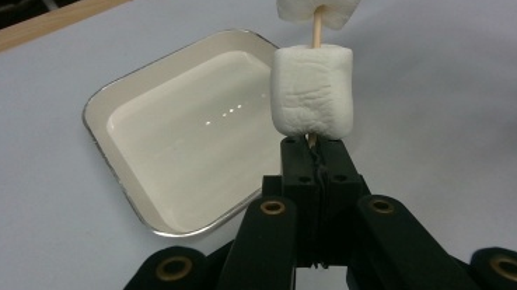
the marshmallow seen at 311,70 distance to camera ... 10.1 centimeters
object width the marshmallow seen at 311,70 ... 2.6 centimeters
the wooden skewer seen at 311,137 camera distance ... 10.6 centimeters
